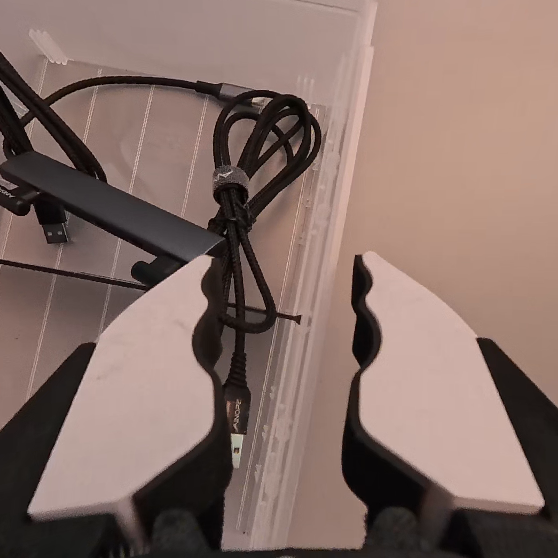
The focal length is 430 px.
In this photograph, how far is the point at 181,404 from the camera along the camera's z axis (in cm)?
7.8

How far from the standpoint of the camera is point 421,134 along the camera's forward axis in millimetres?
266

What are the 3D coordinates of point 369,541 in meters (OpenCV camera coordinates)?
(0.012, 0.035, 0.057)

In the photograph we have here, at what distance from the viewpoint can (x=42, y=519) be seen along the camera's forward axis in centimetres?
6.2

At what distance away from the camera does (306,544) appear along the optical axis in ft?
0.819

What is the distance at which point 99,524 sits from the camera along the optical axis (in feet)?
0.199

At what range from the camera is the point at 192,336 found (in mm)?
95

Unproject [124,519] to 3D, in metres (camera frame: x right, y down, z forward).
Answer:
(-0.022, 0.035, 0.063)

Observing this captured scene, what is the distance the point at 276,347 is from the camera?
0.850 feet

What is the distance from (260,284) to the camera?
0.190 metres

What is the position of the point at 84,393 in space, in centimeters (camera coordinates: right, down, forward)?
(-3.6, 2.2, 8.1)

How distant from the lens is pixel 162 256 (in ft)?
0.585
